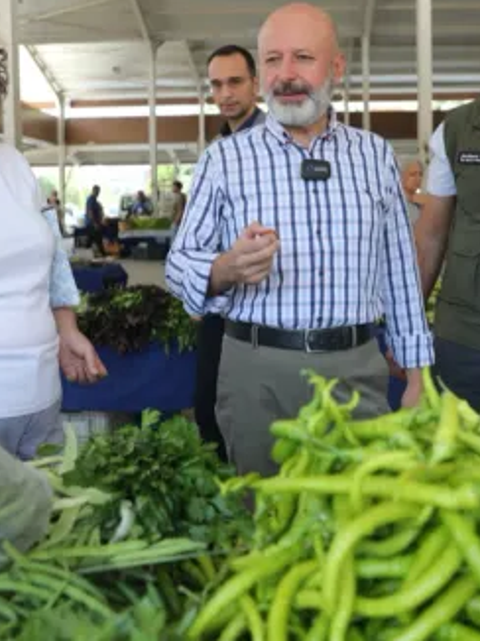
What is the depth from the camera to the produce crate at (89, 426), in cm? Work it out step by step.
Opposite edges: (63, 426), (111, 426)
Physical size across the line of sight ≈ 26.8 cm
Size in pixels = 111 − 63 = 48 px
Focal length ≈ 860 px
Distance from the camera = focal length × physical size / size in pixels = 860 × 26.8 / 48 = 480.2 cm
